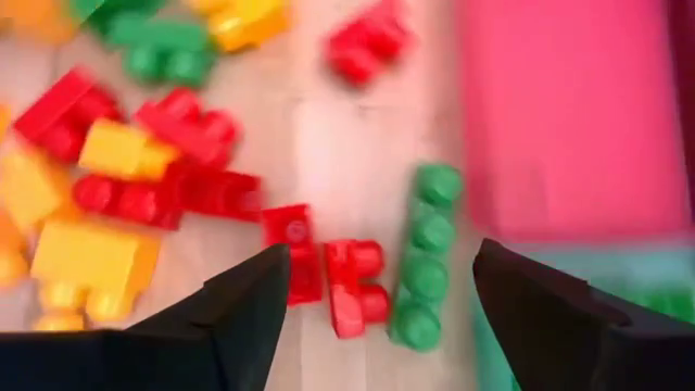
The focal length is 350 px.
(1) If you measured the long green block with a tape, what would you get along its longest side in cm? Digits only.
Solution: 12.2
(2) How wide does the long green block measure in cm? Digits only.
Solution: 3.2
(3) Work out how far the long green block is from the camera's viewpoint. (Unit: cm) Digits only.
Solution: 23.3
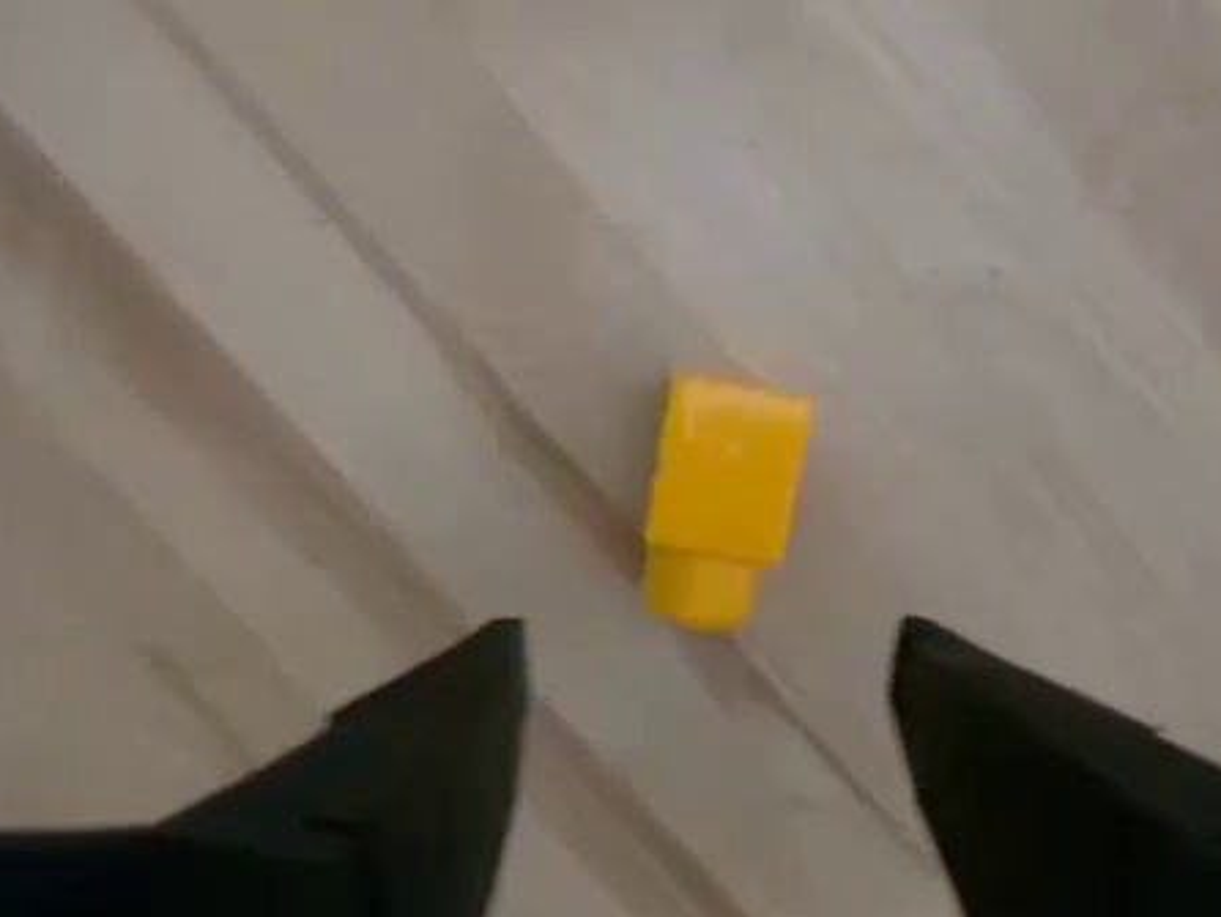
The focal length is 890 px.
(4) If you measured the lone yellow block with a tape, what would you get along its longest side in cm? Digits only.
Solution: 6.1
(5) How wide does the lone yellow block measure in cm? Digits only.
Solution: 3.4
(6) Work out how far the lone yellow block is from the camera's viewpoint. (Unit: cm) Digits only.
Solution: 20.3
